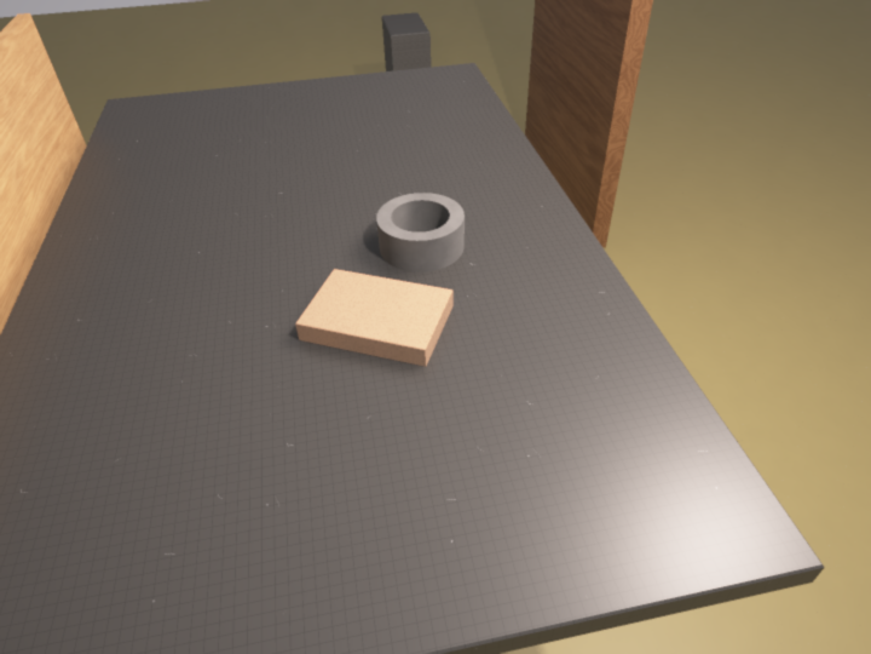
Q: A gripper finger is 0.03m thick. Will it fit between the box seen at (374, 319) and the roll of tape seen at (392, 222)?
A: yes
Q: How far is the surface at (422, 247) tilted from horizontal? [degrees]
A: 90
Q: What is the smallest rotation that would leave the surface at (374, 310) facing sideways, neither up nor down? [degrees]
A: 90
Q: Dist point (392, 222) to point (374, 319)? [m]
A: 0.16
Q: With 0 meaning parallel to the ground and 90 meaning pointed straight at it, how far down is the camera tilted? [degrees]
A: 42
